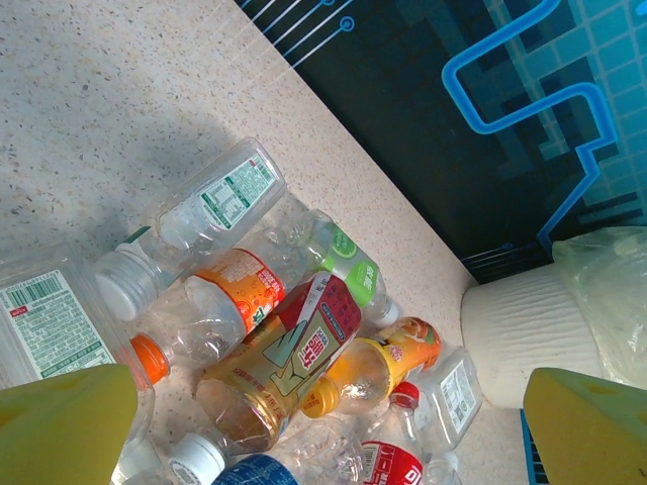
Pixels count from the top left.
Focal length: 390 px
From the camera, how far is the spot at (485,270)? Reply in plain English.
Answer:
Close to 80.5 centimeters.
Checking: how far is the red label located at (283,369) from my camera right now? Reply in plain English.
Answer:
It's about 26.2 centimeters away.
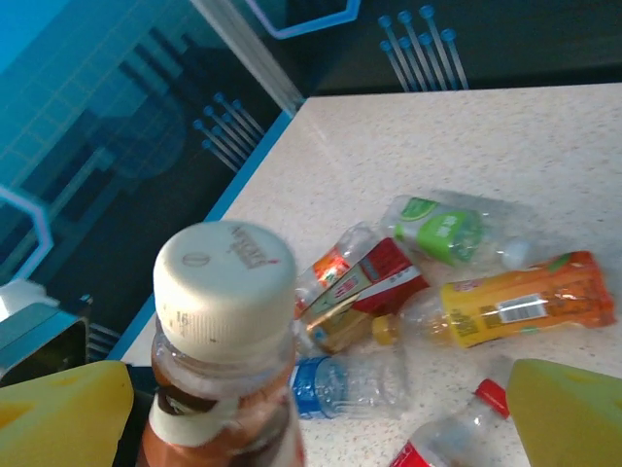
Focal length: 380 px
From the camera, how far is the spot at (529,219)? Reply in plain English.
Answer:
Close to 40.6 centimeters.
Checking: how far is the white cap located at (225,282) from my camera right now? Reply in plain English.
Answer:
It's about 8.2 centimeters away.
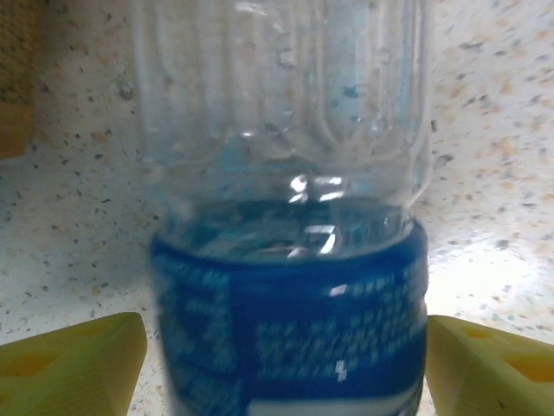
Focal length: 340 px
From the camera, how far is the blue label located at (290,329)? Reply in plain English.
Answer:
Close to 7.2 centimeters.
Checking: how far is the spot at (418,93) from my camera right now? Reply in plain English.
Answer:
It's about 10.6 centimeters away.
